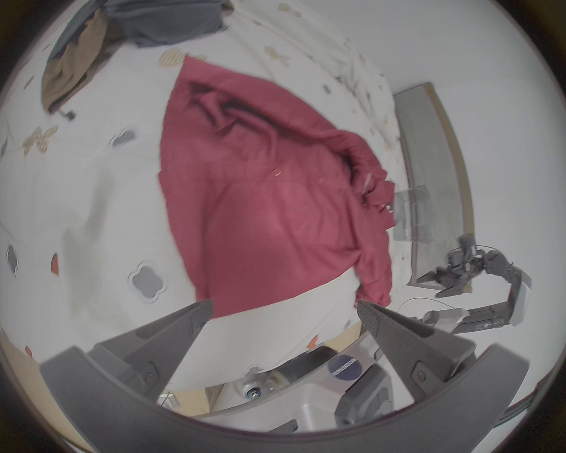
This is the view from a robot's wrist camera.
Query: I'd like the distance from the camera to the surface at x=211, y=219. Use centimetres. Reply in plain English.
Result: Relative to the camera, the surface at x=211, y=219 sits at a depth of 17.1 centimetres.
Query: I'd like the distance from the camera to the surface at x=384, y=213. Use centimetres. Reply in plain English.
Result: Relative to the camera, the surface at x=384, y=213 sits at a depth of 45.3 centimetres.
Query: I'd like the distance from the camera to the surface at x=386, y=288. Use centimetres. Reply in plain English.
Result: Relative to the camera, the surface at x=386, y=288 sits at a depth of 33.5 centimetres.
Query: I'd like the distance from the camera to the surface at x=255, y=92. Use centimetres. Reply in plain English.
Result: Relative to the camera, the surface at x=255, y=92 sits at a depth of 15.9 centimetres.
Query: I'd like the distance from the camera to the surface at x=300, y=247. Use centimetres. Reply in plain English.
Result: Relative to the camera, the surface at x=300, y=247 sits at a depth of 25.2 centimetres.
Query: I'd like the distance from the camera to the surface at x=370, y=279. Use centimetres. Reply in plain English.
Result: Relative to the camera, the surface at x=370, y=279 sits at a depth of 32.7 centimetres.
